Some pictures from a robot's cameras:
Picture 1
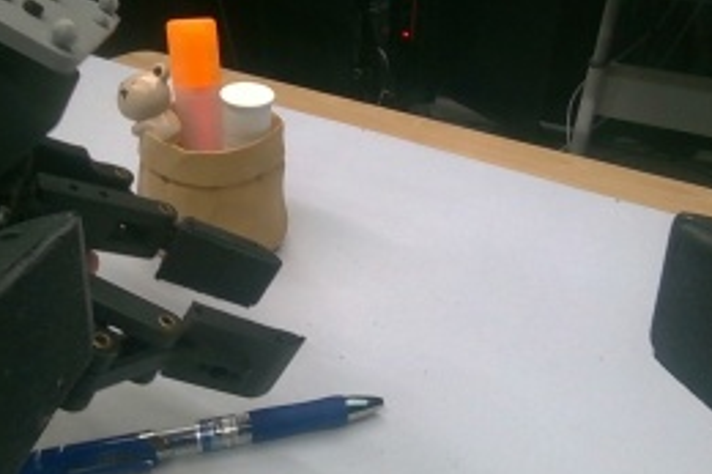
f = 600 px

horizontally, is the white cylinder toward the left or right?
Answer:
left
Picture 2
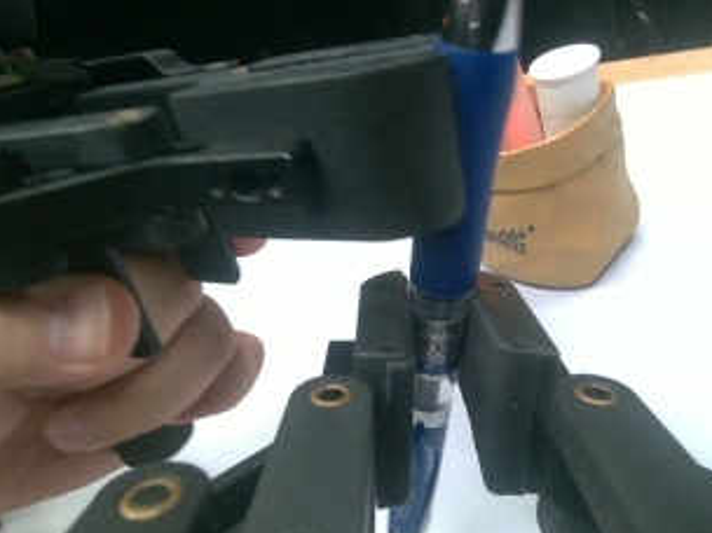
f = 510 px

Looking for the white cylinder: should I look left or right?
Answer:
right
